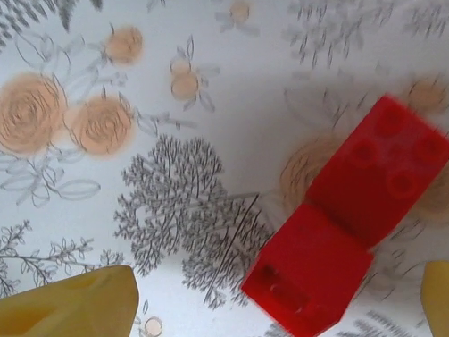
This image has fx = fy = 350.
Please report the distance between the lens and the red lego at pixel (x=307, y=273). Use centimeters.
11.3 centimeters
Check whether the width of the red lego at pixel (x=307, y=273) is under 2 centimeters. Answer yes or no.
no
